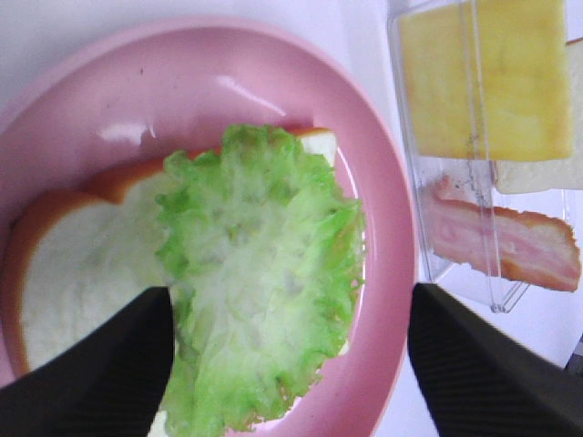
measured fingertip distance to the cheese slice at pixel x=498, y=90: 16.6 centimetres
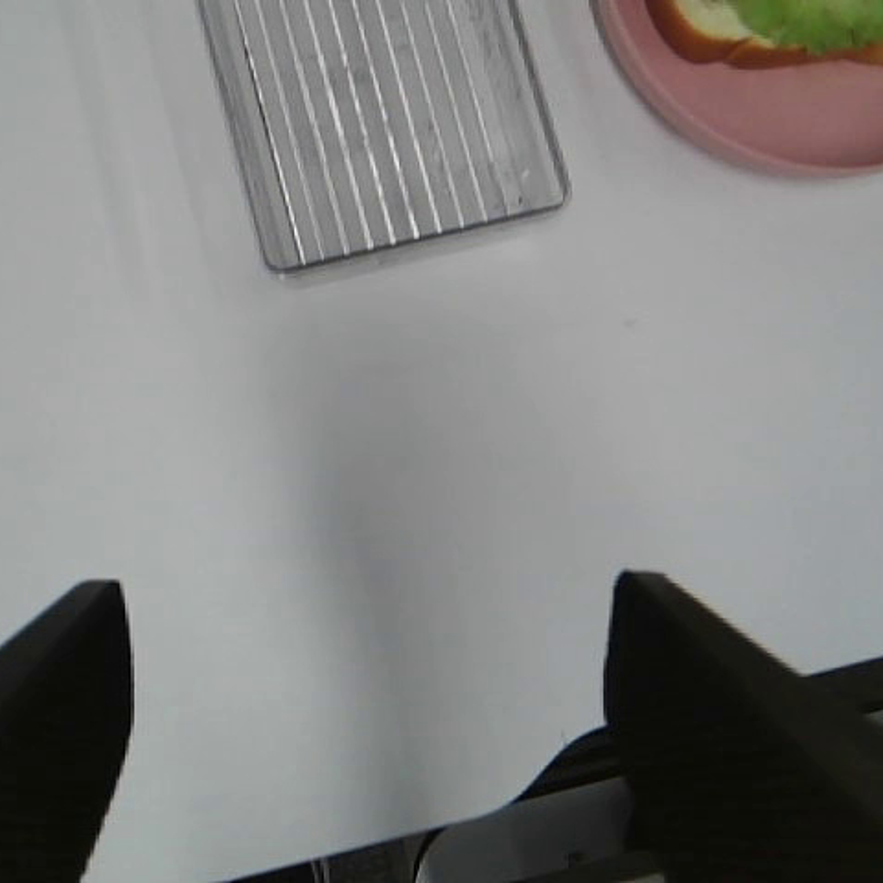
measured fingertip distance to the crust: 38.9 centimetres
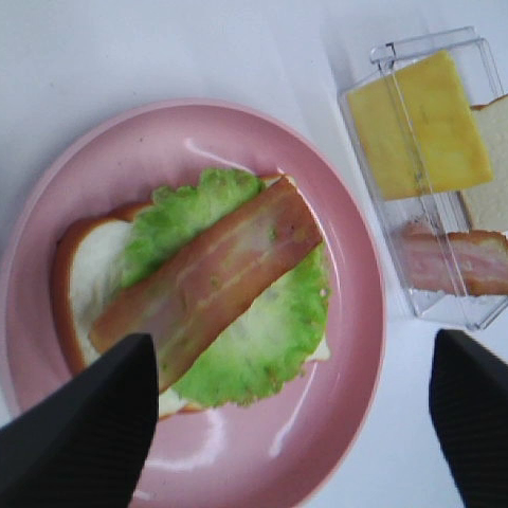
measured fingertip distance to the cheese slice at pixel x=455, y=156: 22.3 centimetres
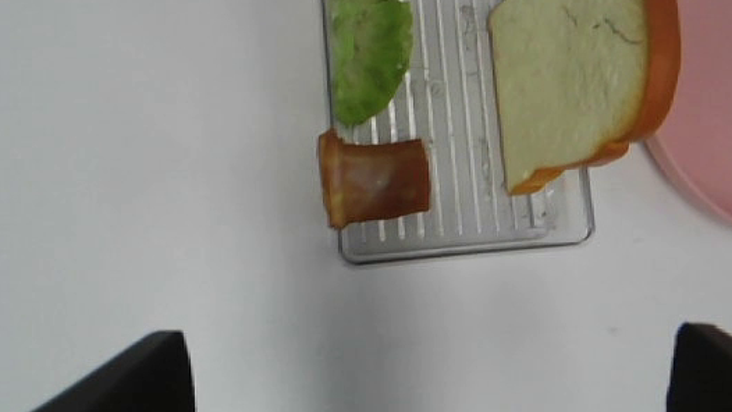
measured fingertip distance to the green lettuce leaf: 29.6 centimetres
